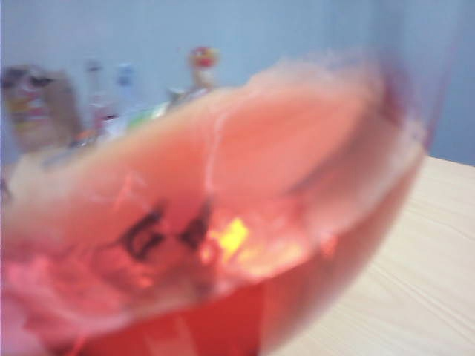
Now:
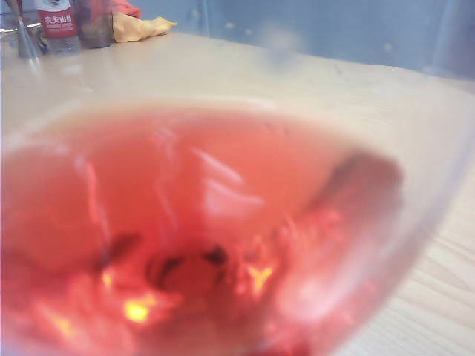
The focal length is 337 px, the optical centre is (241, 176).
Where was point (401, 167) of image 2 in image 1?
out of view
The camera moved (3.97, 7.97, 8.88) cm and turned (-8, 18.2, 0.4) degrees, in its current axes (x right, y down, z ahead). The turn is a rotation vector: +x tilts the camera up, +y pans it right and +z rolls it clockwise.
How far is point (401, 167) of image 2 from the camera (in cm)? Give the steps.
Match in image 1: out of view, so can't triangulate
Depth by eye ≈ 32.3 cm
